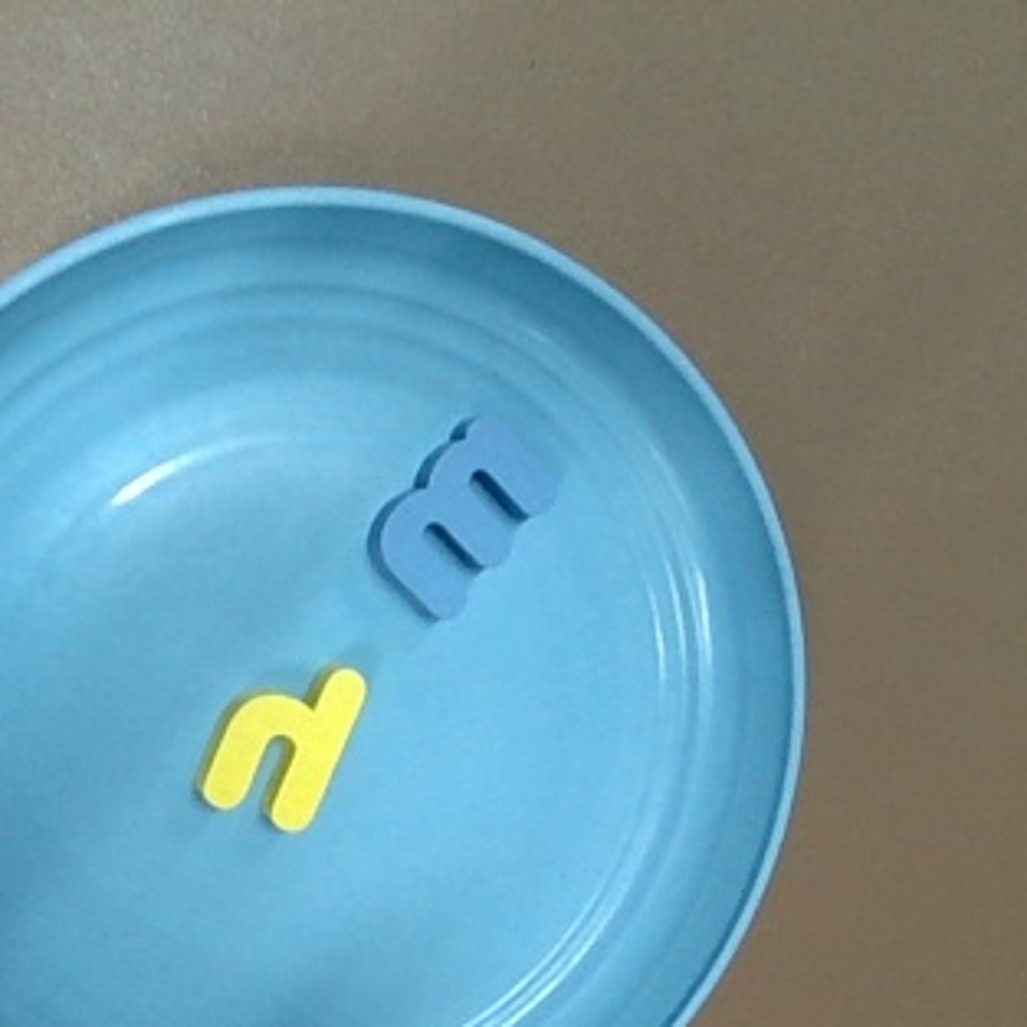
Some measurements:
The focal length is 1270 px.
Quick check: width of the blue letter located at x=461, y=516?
Somewhere near 2.3 cm.
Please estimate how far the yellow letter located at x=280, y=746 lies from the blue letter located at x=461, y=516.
Roughly 5.6 cm in a straight line.
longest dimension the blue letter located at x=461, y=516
Approximately 3.7 cm.
